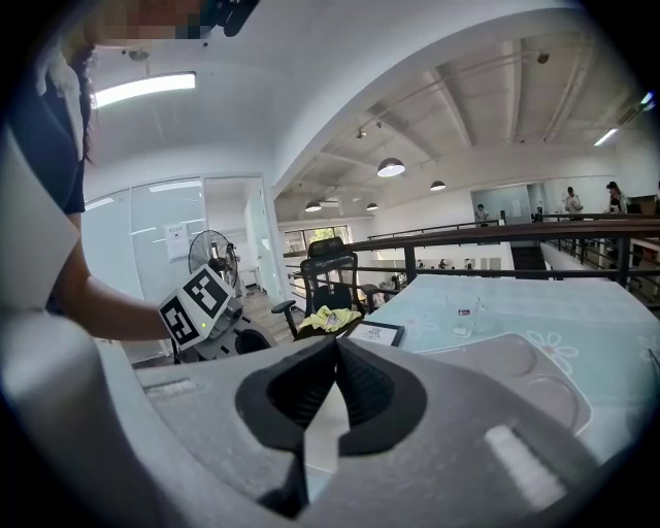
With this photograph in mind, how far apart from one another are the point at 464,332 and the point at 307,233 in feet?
17.801

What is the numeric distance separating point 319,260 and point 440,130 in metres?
5.106

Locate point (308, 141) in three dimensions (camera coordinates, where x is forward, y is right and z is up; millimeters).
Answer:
(1455, -271, 1303)

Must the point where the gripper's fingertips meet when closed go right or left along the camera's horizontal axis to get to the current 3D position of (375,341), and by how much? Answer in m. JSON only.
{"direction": "right", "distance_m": 0.118}

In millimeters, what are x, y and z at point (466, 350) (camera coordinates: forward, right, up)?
(183, 213, -144)

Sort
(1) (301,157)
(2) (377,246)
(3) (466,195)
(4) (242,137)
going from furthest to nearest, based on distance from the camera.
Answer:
(3) (466,195)
(4) (242,137)
(1) (301,157)
(2) (377,246)

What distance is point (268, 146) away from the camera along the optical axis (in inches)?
90.50

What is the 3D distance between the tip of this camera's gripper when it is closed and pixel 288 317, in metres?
1.000

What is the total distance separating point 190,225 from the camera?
1.708m

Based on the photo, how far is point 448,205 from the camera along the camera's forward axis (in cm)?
489.8

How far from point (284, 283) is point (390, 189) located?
595.3 centimetres

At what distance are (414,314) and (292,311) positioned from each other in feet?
8.158

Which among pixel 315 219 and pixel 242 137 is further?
pixel 315 219

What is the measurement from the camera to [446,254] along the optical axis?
505.3 centimetres

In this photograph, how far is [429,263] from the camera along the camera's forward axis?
554.2cm

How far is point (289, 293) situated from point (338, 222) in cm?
429.3

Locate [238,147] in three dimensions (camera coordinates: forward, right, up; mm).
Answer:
(2014, -1576, 1870)

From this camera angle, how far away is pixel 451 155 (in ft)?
13.408

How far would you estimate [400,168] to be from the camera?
2465 mm

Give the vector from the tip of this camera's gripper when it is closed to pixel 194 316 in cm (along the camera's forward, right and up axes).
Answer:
(2.9, -15.0, -1.0)

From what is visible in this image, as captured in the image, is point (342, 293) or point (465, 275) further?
point (342, 293)

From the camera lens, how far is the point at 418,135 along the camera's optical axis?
3.387m

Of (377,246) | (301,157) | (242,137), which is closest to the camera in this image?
(377,246)

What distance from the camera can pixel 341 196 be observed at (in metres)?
5.948

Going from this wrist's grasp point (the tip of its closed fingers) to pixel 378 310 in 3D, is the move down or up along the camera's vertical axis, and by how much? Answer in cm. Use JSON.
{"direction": "down", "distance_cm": 13.6}

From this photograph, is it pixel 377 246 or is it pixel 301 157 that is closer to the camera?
pixel 377 246

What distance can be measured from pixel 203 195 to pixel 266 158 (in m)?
1.219
